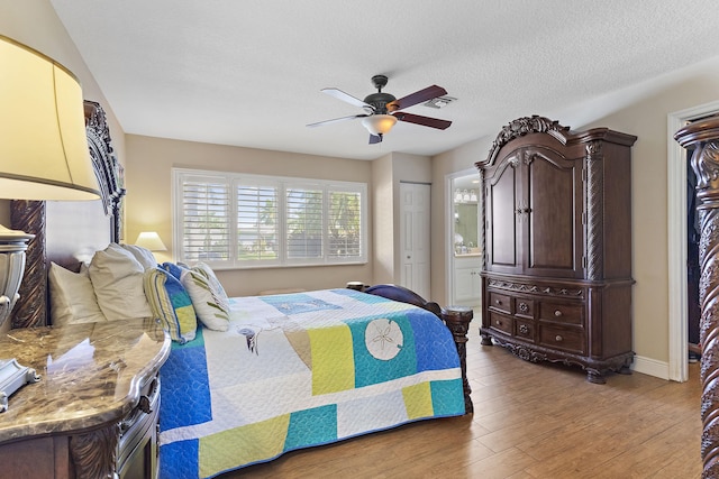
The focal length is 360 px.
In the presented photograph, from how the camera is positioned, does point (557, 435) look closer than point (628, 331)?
Yes

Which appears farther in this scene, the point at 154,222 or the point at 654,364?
the point at 154,222

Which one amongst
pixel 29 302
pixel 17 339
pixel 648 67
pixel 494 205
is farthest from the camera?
pixel 494 205

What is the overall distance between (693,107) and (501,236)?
1846 millimetres

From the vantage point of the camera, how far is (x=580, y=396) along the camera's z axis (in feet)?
9.21

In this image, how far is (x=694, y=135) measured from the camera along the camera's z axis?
71 centimetres

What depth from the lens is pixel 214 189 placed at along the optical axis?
16.2 feet

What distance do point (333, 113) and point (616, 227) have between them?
2878mm

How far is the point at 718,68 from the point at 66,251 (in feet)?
15.0

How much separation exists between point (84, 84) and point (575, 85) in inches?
157

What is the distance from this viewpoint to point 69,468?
69cm

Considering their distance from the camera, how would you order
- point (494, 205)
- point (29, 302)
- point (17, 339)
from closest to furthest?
point (17, 339)
point (29, 302)
point (494, 205)

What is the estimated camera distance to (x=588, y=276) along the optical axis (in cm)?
314

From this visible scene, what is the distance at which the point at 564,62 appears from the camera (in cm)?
279

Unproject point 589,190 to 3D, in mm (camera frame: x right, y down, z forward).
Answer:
(1989, -428, 3150)

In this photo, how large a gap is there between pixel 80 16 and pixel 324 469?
297cm

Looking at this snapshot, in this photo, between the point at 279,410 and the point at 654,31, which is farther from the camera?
the point at 654,31

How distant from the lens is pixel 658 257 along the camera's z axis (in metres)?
3.17

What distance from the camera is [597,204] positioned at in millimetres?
3127

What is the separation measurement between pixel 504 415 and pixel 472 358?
3.94ft

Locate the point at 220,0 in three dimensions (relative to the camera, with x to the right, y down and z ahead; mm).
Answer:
(-780, -1346, 2047)

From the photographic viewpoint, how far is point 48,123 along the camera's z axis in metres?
0.77

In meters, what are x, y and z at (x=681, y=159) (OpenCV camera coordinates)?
(2.66, -0.66, 3.01)
